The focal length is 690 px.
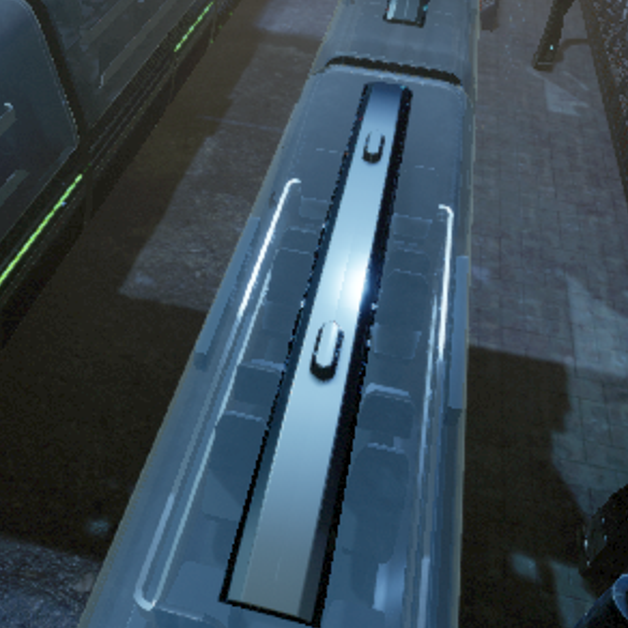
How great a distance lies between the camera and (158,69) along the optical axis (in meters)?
14.9

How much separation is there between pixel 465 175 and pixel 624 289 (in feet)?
14.0

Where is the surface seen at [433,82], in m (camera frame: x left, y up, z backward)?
(-1.57, 3.12, -8.96)

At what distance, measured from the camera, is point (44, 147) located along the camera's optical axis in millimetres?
12013

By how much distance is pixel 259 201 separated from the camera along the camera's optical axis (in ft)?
53.4

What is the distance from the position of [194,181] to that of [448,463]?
30.9ft

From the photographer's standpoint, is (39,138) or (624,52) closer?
(39,138)

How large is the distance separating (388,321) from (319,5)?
20.1 m

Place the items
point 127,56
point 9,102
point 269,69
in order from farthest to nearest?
point 269,69, point 127,56, point 9,102

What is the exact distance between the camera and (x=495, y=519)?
10.3m

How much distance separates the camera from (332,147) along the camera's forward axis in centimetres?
991

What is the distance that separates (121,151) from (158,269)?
104 inches

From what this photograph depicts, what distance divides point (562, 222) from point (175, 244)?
8.41 metres

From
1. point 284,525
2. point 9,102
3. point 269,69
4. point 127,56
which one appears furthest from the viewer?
point 269,69

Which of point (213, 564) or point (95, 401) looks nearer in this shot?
point (213, 564)

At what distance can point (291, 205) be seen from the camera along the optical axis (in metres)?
10.9

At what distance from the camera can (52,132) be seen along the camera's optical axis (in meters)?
11.7

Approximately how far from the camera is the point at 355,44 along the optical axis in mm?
11692

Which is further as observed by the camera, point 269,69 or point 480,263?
point 269,69

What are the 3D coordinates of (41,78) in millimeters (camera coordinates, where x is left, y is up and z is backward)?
(4561, 3975, -10940)

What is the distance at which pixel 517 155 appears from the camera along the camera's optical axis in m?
16.5

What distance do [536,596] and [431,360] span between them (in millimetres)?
3560

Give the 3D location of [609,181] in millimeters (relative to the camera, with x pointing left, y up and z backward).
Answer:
(-6834, 3169, -16087)
